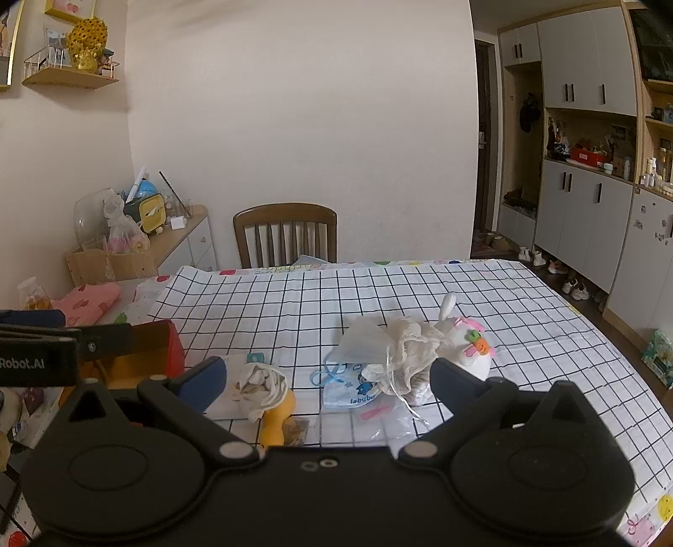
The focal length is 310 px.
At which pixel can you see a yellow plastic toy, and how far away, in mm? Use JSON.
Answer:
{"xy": [278, 417], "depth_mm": 337}

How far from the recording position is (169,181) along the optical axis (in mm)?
1241

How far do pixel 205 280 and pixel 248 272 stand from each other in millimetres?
112

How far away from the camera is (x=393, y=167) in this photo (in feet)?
4.33

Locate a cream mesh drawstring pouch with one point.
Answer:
(408, 354)

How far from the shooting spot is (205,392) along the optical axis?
4.21 inches

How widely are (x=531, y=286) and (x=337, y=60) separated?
3.768 feet

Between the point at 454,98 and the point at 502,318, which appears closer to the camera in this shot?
the point at 502,318

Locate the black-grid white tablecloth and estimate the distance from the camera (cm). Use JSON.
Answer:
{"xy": [421, 295], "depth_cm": 63.2}

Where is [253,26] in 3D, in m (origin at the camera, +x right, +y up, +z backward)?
(-0.331, 1.112, -0.958)

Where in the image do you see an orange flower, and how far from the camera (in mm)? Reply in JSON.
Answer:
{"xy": [482, 346], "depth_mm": 350}

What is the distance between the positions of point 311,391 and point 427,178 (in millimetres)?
1243

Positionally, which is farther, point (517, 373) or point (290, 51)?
point (290, 51)

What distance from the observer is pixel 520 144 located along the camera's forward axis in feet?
8.38

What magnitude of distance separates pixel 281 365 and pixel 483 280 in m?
0.49

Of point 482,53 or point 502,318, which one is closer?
point 502,318

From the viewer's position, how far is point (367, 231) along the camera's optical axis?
1454 mm

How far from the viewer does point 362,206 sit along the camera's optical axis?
1396mm

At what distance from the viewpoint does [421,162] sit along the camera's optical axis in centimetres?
131.7

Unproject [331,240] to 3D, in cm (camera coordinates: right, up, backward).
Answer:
(0.2, 18.9, -126.6)

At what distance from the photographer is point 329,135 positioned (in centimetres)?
123.3
